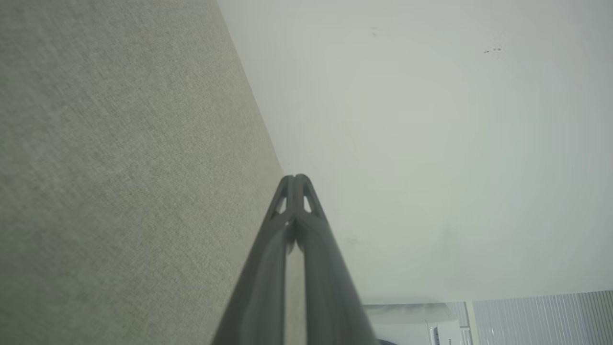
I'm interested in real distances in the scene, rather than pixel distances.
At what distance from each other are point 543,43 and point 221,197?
0.753m

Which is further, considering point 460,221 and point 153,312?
point 460,221

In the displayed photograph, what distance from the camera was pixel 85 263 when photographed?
12.3 cm

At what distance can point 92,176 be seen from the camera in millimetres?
133

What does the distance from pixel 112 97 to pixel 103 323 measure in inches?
5.49

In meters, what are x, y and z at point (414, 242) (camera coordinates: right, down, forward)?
(0.429, 0.311, 0.913)

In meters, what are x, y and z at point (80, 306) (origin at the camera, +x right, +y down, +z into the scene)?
(-0.121, 0.078, 0.118)

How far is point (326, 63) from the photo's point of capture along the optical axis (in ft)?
1.868

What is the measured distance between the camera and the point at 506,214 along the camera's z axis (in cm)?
80.1

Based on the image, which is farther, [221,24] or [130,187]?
[221,24]

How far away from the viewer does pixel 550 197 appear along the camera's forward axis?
0.744 m

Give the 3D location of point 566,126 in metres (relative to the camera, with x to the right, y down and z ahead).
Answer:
(0.721, -0.100, 0.610)

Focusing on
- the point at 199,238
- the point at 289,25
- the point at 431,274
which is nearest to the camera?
the point at 199,238

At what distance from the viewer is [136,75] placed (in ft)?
0.566

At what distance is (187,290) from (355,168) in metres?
0.610

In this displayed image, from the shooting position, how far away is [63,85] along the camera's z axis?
12.4cm

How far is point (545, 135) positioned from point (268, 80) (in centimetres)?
78.3

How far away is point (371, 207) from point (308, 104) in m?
0.433

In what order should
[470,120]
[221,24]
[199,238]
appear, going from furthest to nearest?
[470,120], [221,24], [199,238]

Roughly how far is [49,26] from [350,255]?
3.370ft

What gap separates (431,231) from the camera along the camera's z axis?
2.865ft

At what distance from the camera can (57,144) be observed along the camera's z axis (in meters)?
0.118

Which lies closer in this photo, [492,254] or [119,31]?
[119,31]
